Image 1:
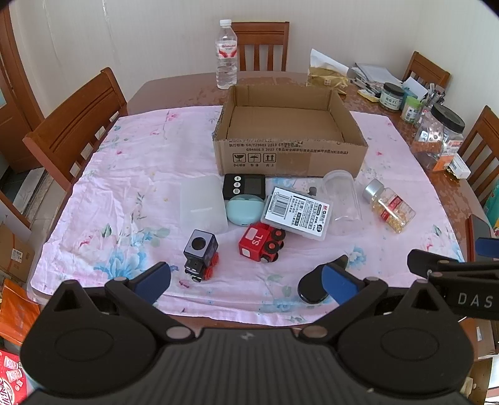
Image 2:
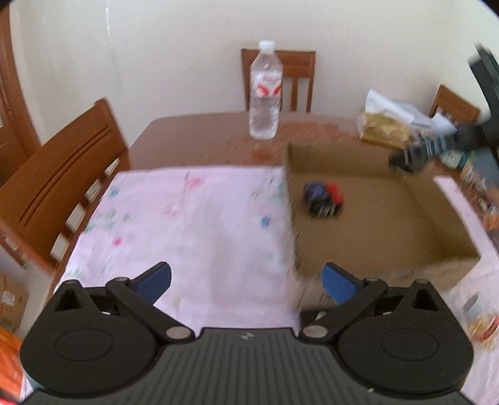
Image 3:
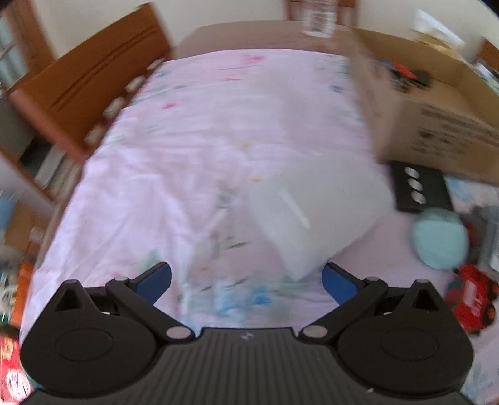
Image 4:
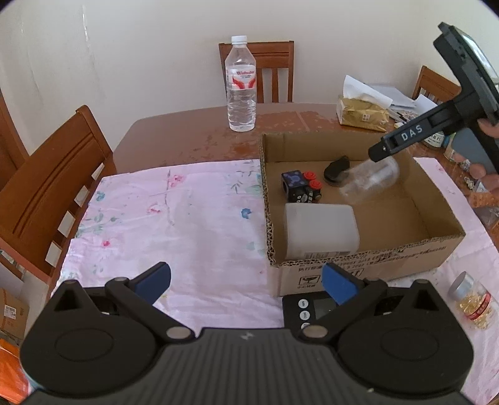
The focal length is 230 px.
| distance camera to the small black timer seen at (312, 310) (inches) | 9.0 |
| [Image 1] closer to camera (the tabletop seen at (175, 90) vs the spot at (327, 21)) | tabletop seen at (175, 90) |
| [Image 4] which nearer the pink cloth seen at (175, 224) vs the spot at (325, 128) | pink cloth seen at (175, 224) |
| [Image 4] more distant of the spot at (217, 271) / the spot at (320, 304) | spot at (217, 271) |
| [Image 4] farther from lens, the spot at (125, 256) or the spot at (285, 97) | spot at (285, 97) |
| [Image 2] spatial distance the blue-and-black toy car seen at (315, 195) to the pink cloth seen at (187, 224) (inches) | 7.2 |
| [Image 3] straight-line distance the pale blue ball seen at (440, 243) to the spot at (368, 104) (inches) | 6.1 |
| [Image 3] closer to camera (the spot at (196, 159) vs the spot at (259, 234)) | spot at (259, 234) |
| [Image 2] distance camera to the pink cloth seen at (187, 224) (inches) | 12.8 |
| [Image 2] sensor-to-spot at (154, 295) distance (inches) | 4.5 |
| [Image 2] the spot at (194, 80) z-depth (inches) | 43.7 |
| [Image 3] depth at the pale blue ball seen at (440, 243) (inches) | 5.0 |
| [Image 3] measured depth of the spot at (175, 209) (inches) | 7.2 |
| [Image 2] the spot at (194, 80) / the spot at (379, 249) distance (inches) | 48.3 |
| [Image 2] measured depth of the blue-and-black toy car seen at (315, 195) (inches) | 12.1 |
